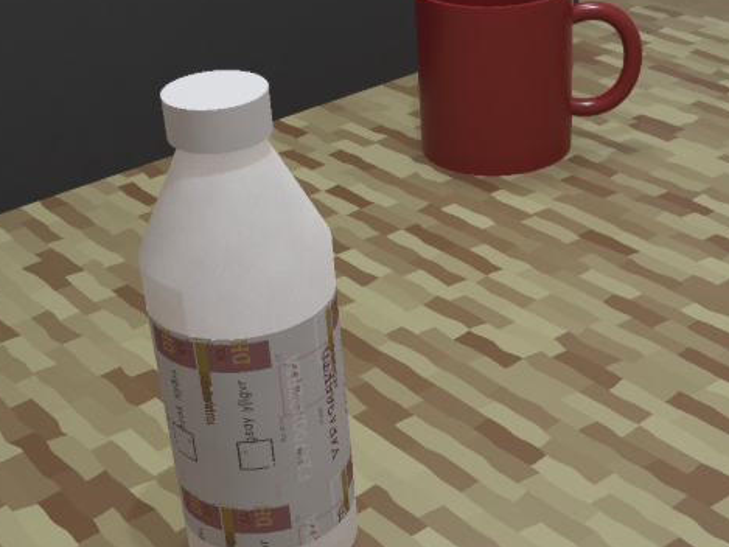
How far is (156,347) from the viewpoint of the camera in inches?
15.90

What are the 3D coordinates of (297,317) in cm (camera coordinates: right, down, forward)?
(-1.9, 1.3, 38.8)

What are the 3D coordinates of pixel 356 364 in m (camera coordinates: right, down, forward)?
(-0.003, 0.037, 0.543)

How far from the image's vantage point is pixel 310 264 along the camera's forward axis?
1.263ft

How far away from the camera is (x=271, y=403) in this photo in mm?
396

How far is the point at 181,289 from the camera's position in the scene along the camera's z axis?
0.379 m

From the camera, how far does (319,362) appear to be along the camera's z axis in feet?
1.314

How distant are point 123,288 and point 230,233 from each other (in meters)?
0.249

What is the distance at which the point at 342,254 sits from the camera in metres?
0.628

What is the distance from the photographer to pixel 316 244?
0.389 m

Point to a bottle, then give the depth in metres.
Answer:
(247, 342), 0.384 metres

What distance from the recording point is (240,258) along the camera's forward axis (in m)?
0.376

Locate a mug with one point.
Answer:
(505, 66)
